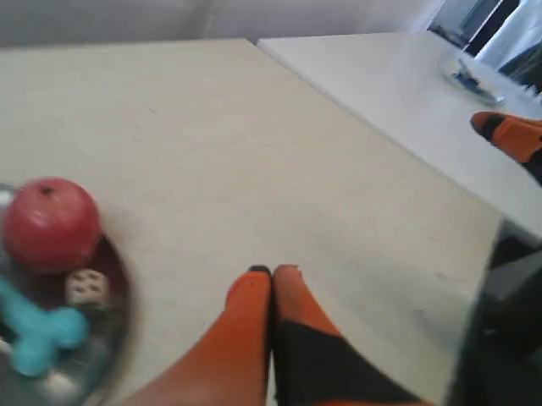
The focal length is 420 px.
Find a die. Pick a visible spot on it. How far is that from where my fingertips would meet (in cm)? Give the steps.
Where the fingertips would meet: pixel (275, 295), depth ≈ 12.0 cm
Die: pixel (87, 285), depth ≈ 35.4 cm
Ahead = object depth - fingertip depth = 35.4 - 12.0 = 23.4 cm
Right of the fingertips ≈ -15.5 cm
Down from the fingertips ≈ 5.3 cm
Distance = √(ahead² + right² + down²) = √(23.4² + (-15.5)² + 5.3²) = 28.6 cm
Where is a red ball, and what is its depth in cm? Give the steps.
Pixel: (52, 219)
Edge pixels: (31, 268), (74, 182)
Span in pixels = √((74 - 31)² + (268 - 182)²) = 96 px
Physical span ≈ 7.9 cm
Depth = focal length × physical span / span in pixels = 420 × 7.9 / 96 = 34.6 cm
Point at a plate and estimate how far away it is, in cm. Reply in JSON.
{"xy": [78, 380], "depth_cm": 32.1}
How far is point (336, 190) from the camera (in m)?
0.684
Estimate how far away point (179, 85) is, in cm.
73.5
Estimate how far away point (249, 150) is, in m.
0.667
